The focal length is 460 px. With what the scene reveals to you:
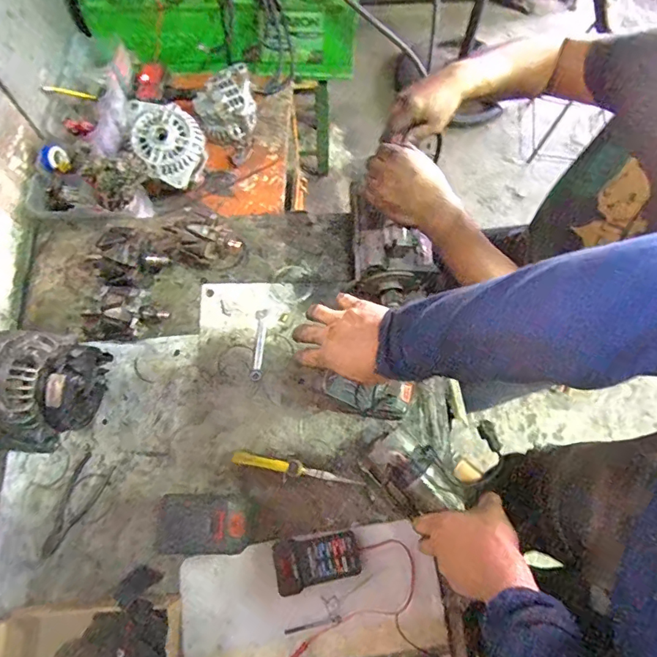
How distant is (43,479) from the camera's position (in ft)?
2.364

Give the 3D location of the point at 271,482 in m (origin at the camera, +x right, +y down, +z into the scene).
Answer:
(-0.087, 0.237, 0.716)

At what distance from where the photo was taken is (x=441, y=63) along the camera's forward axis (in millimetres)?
1703

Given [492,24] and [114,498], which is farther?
[492,24]

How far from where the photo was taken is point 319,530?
68.5cm

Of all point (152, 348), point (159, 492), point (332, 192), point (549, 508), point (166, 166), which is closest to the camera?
point (549, 508)

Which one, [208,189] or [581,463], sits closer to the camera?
[581,463]

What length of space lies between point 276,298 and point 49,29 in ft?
2.405

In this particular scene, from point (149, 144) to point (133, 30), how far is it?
41.2 centimetres

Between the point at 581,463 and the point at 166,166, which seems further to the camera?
the point at 166,166

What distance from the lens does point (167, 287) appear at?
0.821 meters

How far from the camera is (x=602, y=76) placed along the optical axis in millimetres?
749

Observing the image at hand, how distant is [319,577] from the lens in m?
0.653

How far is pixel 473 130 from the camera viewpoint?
63.60 inches

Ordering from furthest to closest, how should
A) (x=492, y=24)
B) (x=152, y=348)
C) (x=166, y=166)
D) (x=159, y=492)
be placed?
(x=492, y=24), (x=166, y=166), (x=152, y=348), (x=159, y=492)

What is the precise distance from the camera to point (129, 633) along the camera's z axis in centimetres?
60.6

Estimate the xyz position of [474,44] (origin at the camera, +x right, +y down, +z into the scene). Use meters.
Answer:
(0.542, -1.055, 1.726)

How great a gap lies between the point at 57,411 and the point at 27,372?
68 mm

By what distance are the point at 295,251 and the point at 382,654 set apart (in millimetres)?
638

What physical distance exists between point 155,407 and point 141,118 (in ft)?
1.766

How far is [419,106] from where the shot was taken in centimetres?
71.3

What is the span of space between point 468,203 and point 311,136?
0.573m

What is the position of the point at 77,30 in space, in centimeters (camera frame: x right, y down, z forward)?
(-54.6, -64.9, 101.3)
